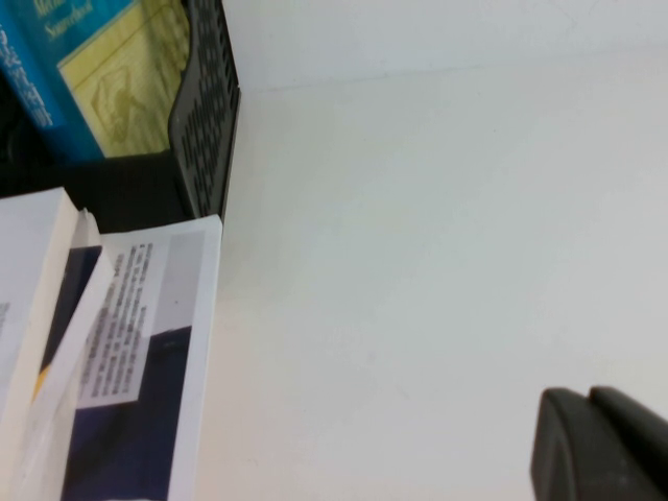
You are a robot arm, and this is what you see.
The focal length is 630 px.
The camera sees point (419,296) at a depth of 36.2cm.
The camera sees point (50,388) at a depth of 24.3cm.
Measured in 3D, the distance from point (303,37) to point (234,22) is 5.9cm.
